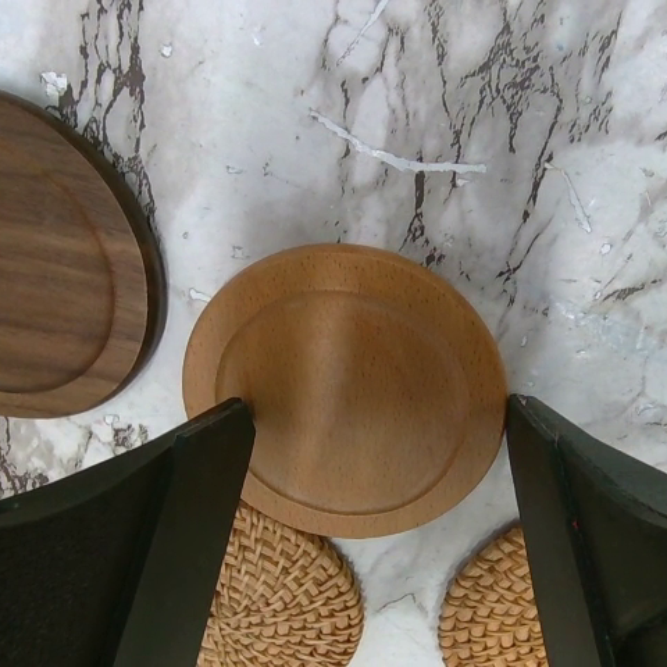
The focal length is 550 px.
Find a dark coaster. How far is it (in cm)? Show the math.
Location: (38, 250)
Opposite edges: (59, 122), (59, 416)
Size in the image = 416 - 122 = 294 px
True size ≈ 8.0 cm
Depth = focal length × true size / size in the image = 550 × 8.0 / 294 = 15.0 cm
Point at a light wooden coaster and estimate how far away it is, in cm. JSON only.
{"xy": [346, 388], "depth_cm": 14.3}
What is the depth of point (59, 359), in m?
0.150
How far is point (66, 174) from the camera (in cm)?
12.9
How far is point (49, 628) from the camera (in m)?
0.065
